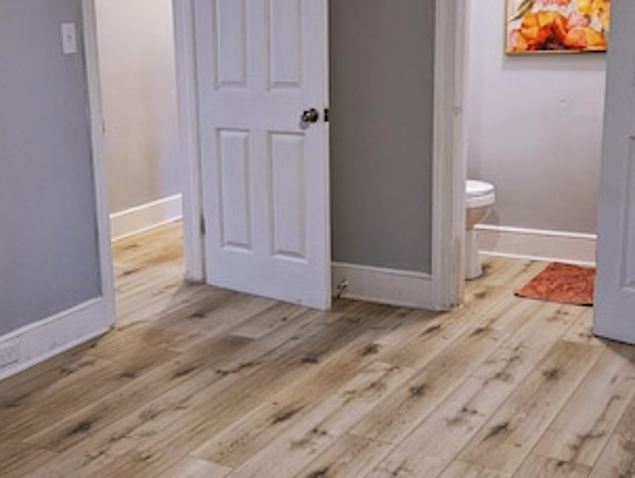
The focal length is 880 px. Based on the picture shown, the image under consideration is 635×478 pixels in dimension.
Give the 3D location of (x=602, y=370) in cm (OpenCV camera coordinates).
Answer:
(104, 48, 343)

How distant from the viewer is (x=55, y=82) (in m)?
3.41

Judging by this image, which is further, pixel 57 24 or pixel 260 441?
pixel 57 24

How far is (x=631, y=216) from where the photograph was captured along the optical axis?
3.55 m

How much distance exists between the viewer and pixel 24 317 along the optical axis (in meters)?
3.39

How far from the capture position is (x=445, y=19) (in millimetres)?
3805

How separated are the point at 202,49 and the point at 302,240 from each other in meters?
1.03

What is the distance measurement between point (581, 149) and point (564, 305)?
99cm

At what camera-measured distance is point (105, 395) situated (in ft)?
10.4

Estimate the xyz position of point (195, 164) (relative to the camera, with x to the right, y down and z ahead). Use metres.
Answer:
(-0.61, -0.37, 4.37)

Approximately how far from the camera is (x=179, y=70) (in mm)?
4273

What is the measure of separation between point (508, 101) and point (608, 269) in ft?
4.90

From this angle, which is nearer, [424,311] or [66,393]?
[66,393]

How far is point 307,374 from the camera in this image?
338cm

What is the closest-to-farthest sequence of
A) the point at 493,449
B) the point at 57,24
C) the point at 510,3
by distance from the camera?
the point at 493,449, the point at 57,24, the point at 510,3

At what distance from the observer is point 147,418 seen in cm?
299

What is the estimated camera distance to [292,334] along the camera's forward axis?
3803 millimetres

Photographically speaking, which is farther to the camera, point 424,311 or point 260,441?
point 424,311

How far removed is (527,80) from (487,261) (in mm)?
975

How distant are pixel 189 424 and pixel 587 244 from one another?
8.80ft

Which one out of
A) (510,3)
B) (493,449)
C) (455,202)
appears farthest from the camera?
(510,3)

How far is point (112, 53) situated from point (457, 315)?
2717mm

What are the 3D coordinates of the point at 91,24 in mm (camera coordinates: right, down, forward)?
(-928, -883, 3522)
